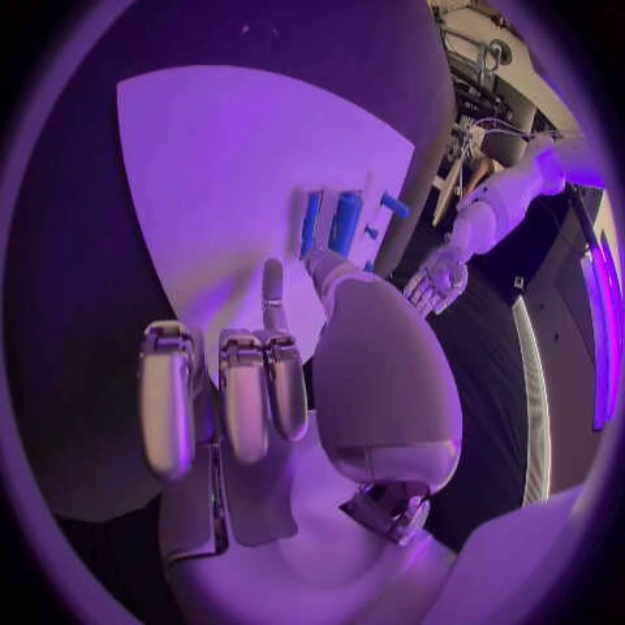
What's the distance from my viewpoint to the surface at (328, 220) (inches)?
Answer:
6.4 inches
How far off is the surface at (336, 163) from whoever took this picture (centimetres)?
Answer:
14.5 centimetres
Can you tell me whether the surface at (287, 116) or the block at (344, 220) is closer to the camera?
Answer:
The surface at (287, 116)
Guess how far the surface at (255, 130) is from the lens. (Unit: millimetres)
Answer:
84 millimetres
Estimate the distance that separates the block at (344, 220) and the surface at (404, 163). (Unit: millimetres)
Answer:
215 millimetres
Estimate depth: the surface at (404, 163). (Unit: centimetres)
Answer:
24.5 centimetres
